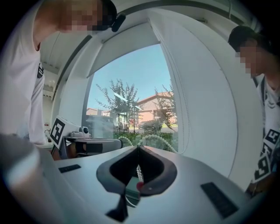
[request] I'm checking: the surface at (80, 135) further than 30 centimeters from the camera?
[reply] no
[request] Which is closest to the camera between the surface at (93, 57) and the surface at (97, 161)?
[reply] the surface at (97, 161)
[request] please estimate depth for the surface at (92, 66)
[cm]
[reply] 51.0 centimeters
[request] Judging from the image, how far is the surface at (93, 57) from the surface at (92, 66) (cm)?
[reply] 15.7 centimeters
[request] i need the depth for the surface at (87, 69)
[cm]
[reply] 49.7 centimeters
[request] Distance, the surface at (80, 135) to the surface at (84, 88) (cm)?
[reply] 58.9 centimeters
